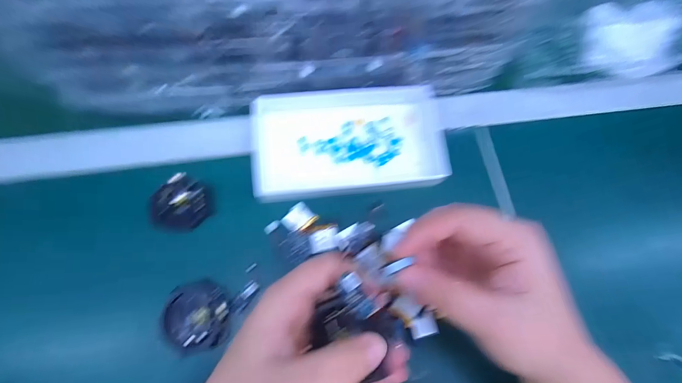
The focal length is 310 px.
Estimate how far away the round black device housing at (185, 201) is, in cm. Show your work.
Edge pixels: (149, 203), (214, 204)
True size ≈ 6.0 cm
Size in the image = √((214 - 149)² + (204 - 203)²) = 65 px
Distance from the camera = focal length × true size / size in the image = 310 × 6.0 / 65 = 28.6 cm
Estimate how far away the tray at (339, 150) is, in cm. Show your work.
Edge pixels: (252, 150), (443, 131)
True size ≈ 19.0 cm
Size in the image = √((443 - 252)² + (150 - 131)²) = 192 px
Distance from the camera = focal length × true size / size in the image = 310 × 19.0 / 192 = 30.7 cm
